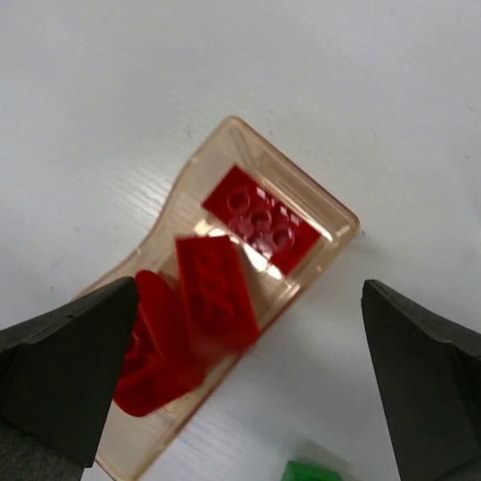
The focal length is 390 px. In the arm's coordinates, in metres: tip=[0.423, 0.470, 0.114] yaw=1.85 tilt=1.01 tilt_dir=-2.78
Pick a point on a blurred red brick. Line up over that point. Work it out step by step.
Blurred red brick: pixel (216, 291)
Going straight down, the gripper lands at: (272, 289)
Offset right in the picture ≈ -0.024 m
Offset up in the picture ≈ -0.001 m
Picture right, in the arm's axes = (cos(yaw), sin(yaw)) = (cos(1.85), sin(1.85)) = (-0.276, 0.961)
Picture up, in the arm's axes = (-sin(yaw), cos(yaw)) = (-0.961, -0.276)
Move = offset right × picture right + offset up × picture up = -0.024 × (-0.276, 0.961) + (-0.001) × (-0.961, -0.276) = (0.008, -0.023) m
Goal = tip + move = (0.423, 0.470) + (0.008, -0.023) = (0.431, 0.447) m
Length of the move = √(0.008² + (-0.023)²) = 0.024 m
Lined up before moving (within 0.02 m)? 0.024 ≥ 0.02, so no
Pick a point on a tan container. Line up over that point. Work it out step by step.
Tan container: pixel (329, 215)
Going straight down, the gripper lands at: (272, 289)
Offset right in the picture ≈ 0.031 m
Offset up in the picture ≈ 0.034 m
Picture right, in the arm's axes = (cos(yaw), sin(yaw)) = (cos(1.85), sin(1.85)) = (-0.276, 0.961)
Picture up, in the arm's axes = (-sin(yaw), cos(yaw)) = (-0.961, -0.276)
Move = offset right × picture right + offset up × picture up = 0.031 × (-0.276, 0.961) + 0.034 × (-0.961, -0.276) = (-0.041, 0.020) m
Goal = tip + move = (0.423, 0.470) + (-0.041, 0.020) = (0.382, 0.490) m
Length of the move = √((-0.041)² + 0.020²) = 0.046 m
Lined up before moving (within 0.02 m)? 0.046 ≥ 0.02, so no
